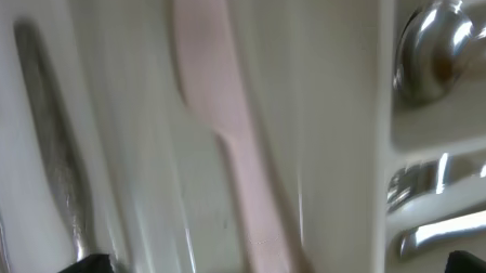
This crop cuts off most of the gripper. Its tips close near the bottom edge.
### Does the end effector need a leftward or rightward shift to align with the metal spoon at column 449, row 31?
Right.

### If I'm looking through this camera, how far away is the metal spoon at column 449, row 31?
Roughly 15.0 centimetres.

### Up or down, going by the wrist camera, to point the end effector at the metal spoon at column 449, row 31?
Up.

